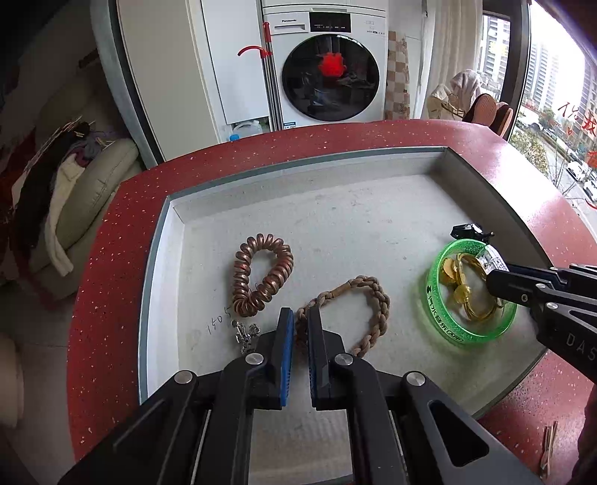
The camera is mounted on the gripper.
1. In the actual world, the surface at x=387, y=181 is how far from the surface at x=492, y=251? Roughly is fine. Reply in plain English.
Roughly 5 inches in a straight line.
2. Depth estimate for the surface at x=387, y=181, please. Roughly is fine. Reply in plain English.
About 8 inches.
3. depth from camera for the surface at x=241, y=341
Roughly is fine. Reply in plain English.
About 5 inches.
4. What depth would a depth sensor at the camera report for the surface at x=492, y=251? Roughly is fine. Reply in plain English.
About 5 inches.
